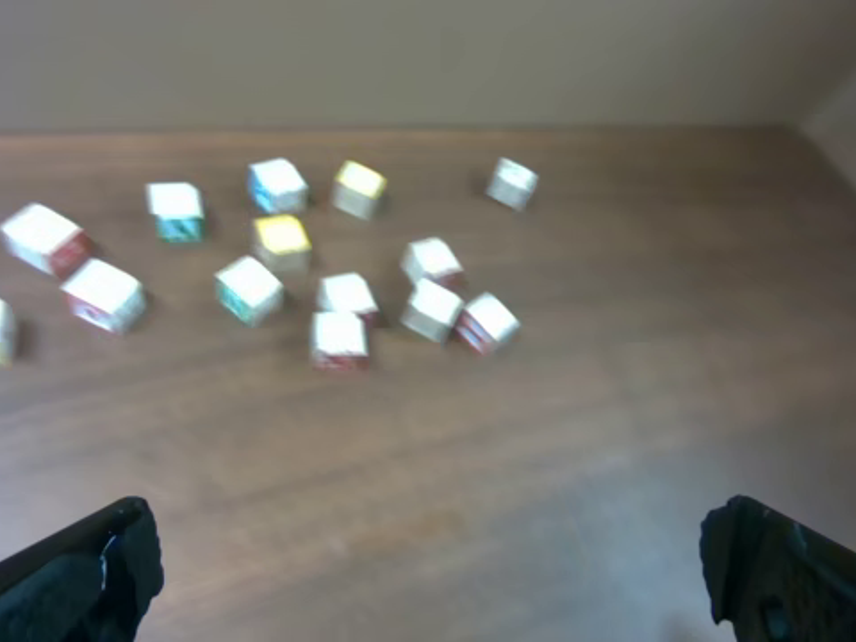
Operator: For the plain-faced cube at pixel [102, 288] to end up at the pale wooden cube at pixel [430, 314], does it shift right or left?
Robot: right
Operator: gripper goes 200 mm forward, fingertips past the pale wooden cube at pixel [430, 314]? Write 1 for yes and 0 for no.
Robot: 0
